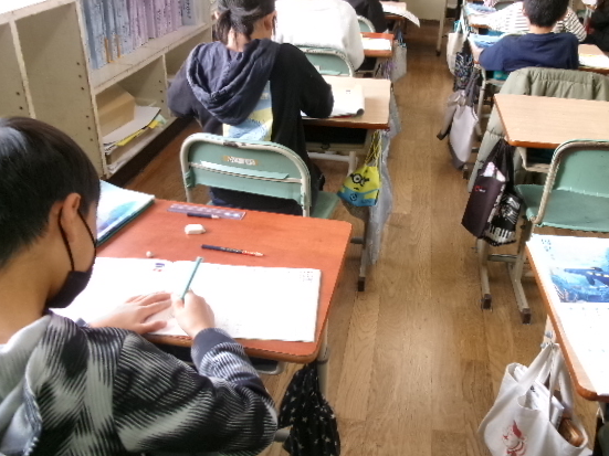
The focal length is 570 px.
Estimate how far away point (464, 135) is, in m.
2.452
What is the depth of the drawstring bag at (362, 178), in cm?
166.4
